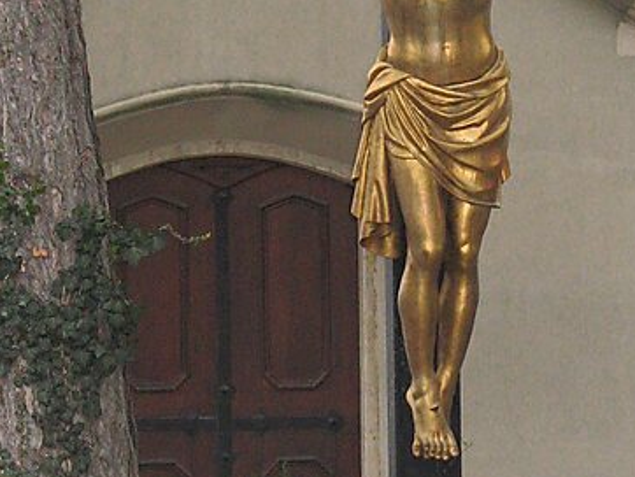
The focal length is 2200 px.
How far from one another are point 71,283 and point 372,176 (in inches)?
48.7

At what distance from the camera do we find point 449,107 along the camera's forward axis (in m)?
7.10

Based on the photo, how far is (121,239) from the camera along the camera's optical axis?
7.89 m

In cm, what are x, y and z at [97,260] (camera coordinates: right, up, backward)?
(-78, -8, -781)

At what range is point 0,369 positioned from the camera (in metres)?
7.71

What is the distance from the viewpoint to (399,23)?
23.5 feet

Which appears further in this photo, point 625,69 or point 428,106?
point 625,69

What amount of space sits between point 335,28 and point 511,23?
0.95 m

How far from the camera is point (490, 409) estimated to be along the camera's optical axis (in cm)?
1174

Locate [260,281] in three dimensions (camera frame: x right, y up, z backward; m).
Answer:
(-0.33, -0.25, -12.59)

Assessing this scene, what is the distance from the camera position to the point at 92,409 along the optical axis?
778 centimetres

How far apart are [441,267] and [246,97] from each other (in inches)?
190

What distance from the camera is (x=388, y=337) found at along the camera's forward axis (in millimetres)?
7638

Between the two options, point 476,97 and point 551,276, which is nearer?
point 476,97

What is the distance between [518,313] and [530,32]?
5.00ft

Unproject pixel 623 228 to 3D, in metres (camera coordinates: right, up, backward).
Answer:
(1.66, 0.05, -11.87)

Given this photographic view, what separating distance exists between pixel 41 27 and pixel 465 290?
74.1 inches

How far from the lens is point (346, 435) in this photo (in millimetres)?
12442

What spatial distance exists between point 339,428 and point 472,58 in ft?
18.2

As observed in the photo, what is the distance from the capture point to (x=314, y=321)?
41.1ft

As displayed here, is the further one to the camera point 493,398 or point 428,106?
point 493,398
